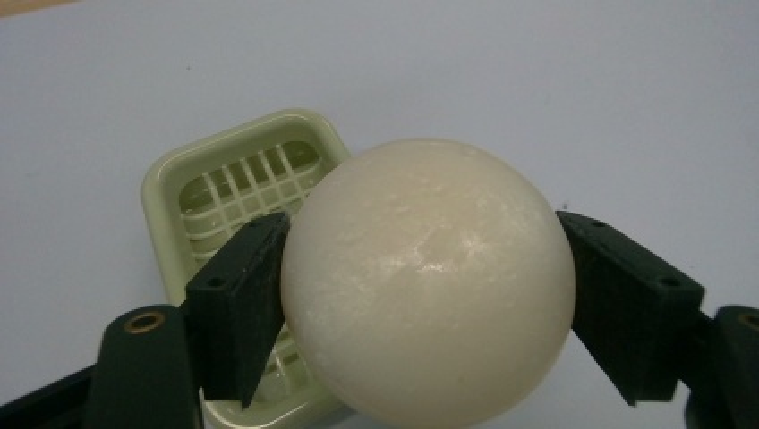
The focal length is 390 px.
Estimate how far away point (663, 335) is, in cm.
6.7
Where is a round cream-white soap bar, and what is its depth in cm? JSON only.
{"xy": [428, 267], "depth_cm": 7.3}
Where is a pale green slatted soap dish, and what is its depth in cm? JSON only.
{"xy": [244, 174], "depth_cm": 18.0}
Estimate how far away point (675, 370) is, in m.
0.07
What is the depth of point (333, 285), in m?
0.07
